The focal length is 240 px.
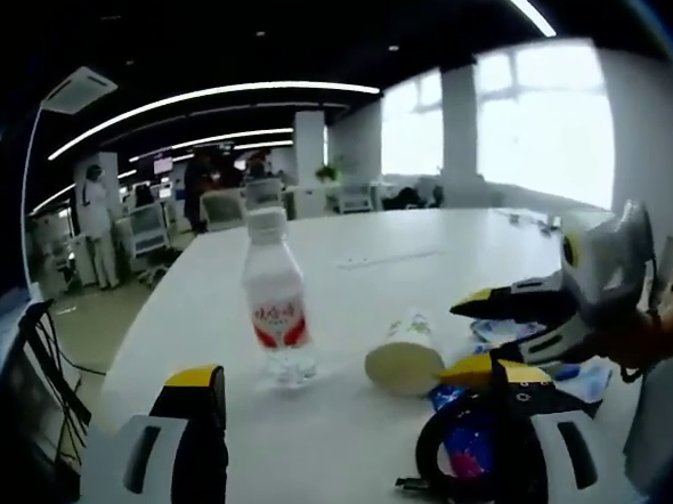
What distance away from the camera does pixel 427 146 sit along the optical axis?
3179 millimetres

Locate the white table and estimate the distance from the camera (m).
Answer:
[340, 440], 0.162 m

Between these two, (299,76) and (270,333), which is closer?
(270,333)

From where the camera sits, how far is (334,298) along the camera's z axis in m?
0.405

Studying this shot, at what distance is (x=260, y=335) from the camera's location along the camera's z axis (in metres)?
0.193

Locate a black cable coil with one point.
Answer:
(464, 452)

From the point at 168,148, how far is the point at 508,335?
364.1cm

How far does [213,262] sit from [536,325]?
0.719 m

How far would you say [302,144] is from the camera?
5.185 m

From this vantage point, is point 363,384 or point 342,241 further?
point 342,241

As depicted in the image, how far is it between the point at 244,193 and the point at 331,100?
3846mm

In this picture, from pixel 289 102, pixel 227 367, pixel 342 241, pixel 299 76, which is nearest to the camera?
pixel 227 367

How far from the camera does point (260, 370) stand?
248 mm

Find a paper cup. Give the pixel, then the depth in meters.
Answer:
[403,355], 0.193 meters

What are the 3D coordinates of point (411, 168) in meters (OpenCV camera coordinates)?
(1.178, -1.357, 3.599)

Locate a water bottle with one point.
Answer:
[275,299]

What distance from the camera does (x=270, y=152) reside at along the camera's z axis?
213.46 inches

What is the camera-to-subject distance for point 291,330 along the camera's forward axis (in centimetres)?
19.3

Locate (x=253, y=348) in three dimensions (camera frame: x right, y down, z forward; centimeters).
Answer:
(-10.9, 12.4, 28.5)

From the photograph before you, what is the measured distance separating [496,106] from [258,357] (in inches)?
120.79

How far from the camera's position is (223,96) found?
11.930 feet
